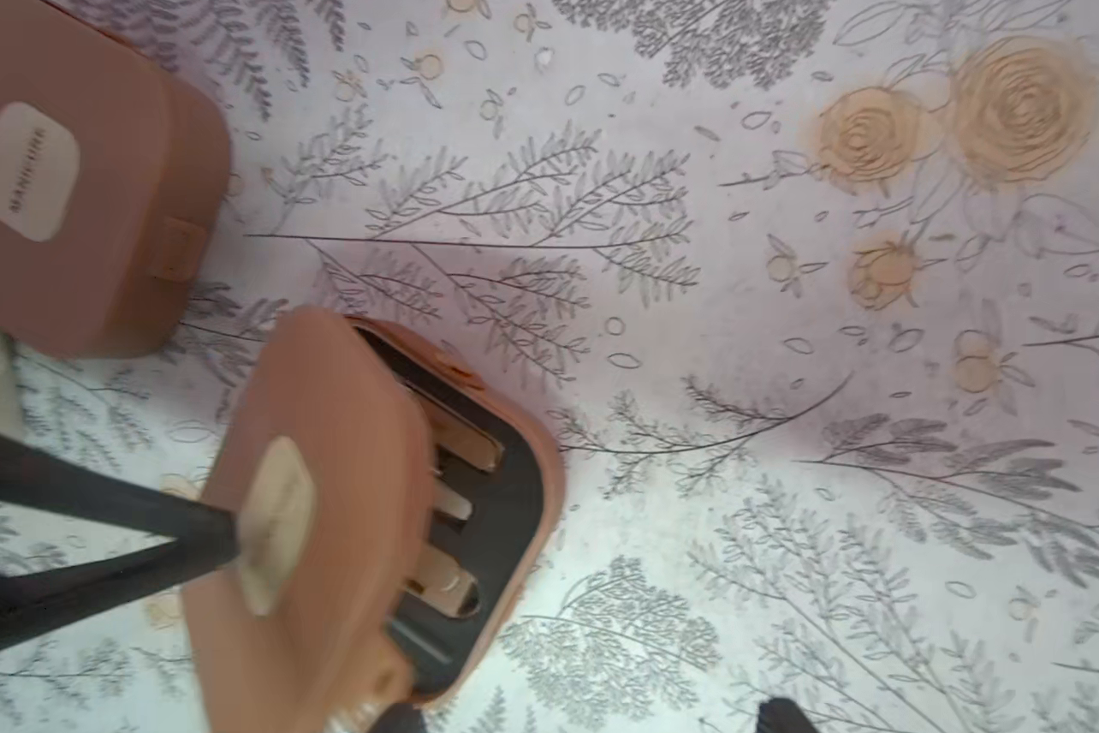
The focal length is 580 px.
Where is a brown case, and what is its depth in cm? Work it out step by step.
Pixel: (58, 238)
Edge pixels: (7, 332), (113, 37)
Size in pixels = sqrt((113 - 7)**2 + (332 - 37)**2) = 313 px
Physical size ~ 10.7 cm
Depth = focal length * physical size / size in pixels = 580 * 10.7 / 313 = 19.8 cm
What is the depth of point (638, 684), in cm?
20.1
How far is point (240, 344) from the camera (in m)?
0.226
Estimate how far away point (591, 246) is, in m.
0.196
